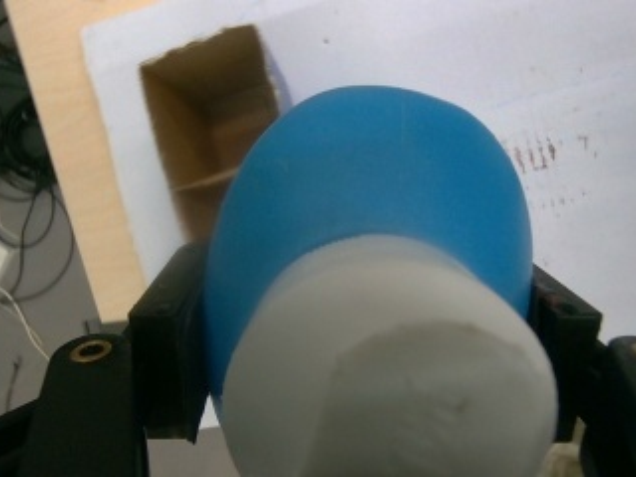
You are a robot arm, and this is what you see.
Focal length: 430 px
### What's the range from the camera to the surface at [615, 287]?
around 48.5 cm

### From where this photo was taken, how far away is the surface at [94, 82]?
around 51.6 cm

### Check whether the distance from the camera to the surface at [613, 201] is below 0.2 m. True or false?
false

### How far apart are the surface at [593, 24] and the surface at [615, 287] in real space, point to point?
around 27.7 cm

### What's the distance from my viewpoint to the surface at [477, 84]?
around 46.8 cm

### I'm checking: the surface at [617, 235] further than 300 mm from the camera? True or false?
true

